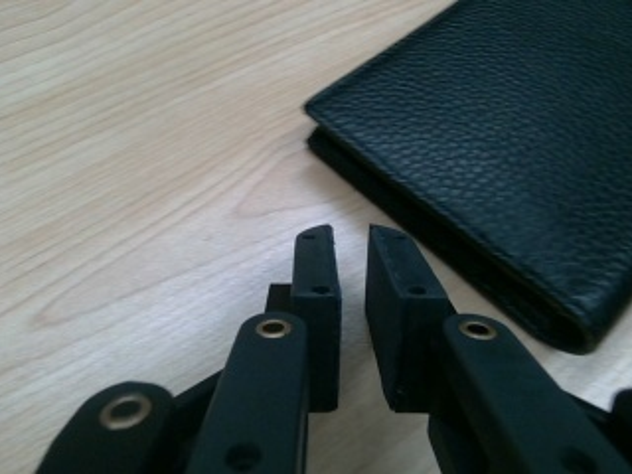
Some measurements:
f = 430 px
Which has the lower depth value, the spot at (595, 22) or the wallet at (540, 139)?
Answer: The wallet at (540, 139)
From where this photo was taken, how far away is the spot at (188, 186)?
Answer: 129 mm
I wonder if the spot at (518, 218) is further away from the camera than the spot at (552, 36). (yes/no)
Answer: No
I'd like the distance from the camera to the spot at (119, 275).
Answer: 115 mm
